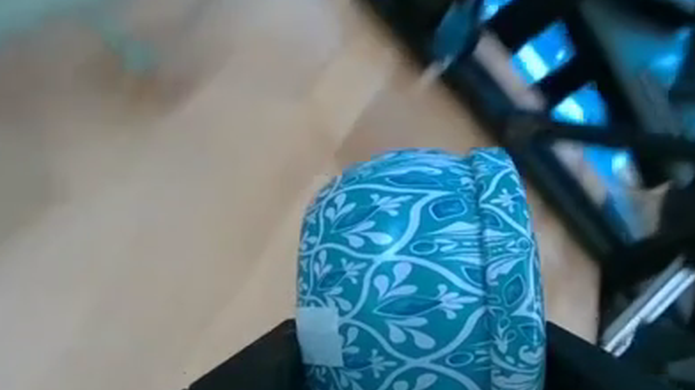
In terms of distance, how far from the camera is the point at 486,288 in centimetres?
8.4

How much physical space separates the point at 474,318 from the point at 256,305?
24.4cm

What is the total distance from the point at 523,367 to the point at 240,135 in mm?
305

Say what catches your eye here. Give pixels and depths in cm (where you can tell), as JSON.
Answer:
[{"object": "rim band", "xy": [520, 371]}, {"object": "blue patterned candle stick holder", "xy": [421, 319], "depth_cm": 8.4}]

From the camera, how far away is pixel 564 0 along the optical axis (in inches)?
34.27

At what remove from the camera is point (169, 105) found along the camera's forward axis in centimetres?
33.8

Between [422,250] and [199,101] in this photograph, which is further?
[199,101]

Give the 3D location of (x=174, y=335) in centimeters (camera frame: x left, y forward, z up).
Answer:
(8.4, 27.5, -6.9)

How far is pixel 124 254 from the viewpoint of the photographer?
278 mm

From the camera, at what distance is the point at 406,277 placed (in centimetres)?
8.6

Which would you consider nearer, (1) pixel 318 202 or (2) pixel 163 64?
(1) pixel 318 202

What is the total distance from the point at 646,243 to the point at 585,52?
0.36 m

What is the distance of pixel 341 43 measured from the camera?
0.49m

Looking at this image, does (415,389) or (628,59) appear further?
(628,59)

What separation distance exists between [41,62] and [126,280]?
12.0cm

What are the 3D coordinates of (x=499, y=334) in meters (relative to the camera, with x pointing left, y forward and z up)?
(-0.022, 0.081, -0.020)

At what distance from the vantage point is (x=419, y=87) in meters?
0.54

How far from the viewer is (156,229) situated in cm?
29.6
